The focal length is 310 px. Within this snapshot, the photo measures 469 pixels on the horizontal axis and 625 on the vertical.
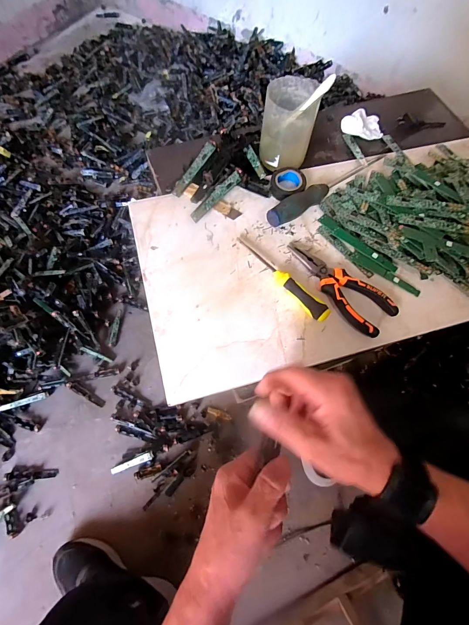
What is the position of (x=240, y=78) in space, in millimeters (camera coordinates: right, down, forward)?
(22, -828, 1097)

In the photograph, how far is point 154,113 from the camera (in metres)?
1.100

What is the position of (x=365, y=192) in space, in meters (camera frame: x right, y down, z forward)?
(0.192, -0.177, 0.456)

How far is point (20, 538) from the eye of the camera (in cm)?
63.5

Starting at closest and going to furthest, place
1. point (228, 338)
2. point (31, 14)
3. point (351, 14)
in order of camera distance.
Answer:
point (228, 338) < point (351, 14) < point (31, 14)

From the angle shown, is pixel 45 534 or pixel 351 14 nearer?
pixel 45 534

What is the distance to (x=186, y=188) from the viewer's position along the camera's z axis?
448 mm

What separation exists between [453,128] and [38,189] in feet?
3.447

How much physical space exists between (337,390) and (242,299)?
0.587 feet

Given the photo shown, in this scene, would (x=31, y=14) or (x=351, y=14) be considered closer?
(x=351, y=14)

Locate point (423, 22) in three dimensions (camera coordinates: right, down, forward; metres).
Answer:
(0.534, -0.820, 0.878)

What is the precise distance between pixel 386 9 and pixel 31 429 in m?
1.477

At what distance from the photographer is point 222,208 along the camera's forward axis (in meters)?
0.440

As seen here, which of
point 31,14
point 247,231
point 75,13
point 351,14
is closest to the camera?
point 247,231

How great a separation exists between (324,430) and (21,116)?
1.370 metres

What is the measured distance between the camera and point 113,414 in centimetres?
73.3

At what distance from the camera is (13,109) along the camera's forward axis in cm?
105.7

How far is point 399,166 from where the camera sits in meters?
0.482

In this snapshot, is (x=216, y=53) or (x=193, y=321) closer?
(x=193, y=321)

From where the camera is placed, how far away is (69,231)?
88.8 cm

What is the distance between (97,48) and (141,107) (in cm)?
32.3

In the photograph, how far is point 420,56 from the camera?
931mm

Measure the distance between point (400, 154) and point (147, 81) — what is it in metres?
1.044
